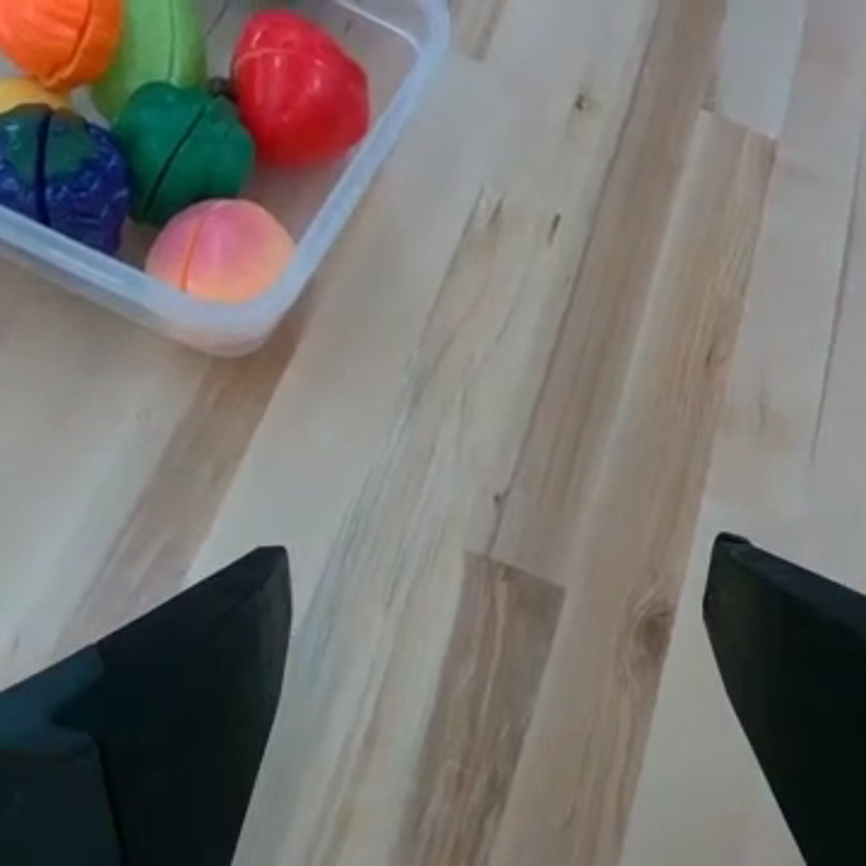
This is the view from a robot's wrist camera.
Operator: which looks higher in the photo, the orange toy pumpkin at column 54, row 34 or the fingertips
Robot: The orange toy pumpkin at column 54, row 34.
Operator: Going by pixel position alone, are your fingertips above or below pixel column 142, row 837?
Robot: Above.
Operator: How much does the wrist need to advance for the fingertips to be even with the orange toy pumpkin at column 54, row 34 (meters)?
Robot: Approximately 0.200m.
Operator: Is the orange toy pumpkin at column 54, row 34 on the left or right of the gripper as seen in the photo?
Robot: Left.
